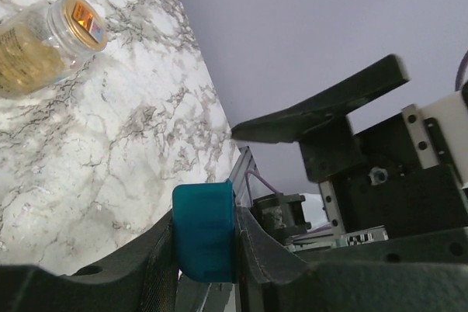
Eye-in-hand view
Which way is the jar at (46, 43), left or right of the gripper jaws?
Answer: Left
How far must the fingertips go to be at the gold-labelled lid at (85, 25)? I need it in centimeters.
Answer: 16.3 centimeters
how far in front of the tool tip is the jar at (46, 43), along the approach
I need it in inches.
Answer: 4.7 inches
